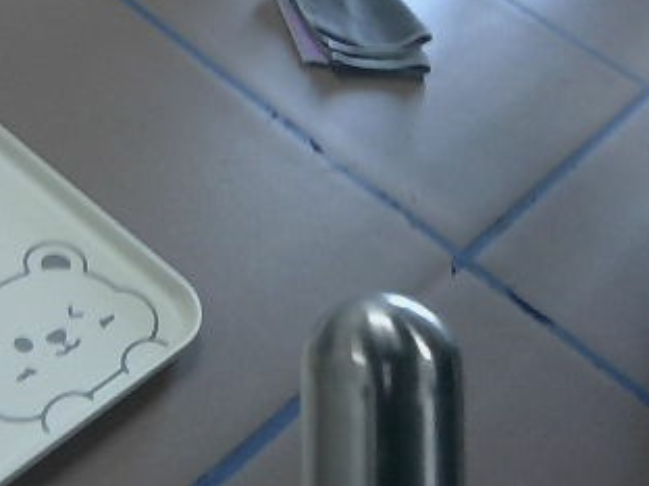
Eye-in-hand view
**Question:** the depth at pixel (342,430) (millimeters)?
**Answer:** Maybe 118 mm.

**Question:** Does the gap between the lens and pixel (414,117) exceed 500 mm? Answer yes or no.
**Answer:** Yes

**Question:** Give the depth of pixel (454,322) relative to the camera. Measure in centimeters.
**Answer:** 61.7 cm, roughly.

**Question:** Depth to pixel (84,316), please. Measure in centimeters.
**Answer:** The camera is 52.3 cm from pixel (84,316).

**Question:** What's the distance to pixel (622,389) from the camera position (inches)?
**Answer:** It's 24.5 in away.

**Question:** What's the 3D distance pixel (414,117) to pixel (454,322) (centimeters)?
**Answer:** Around 21.4 cm.

